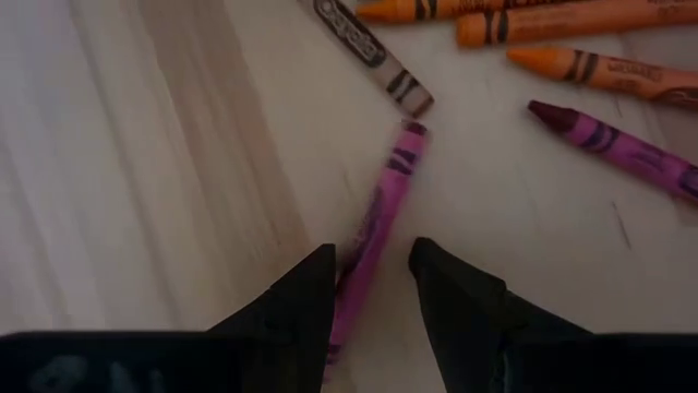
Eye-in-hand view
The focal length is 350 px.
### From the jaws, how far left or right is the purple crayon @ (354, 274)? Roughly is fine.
Left by 9 millimeters.

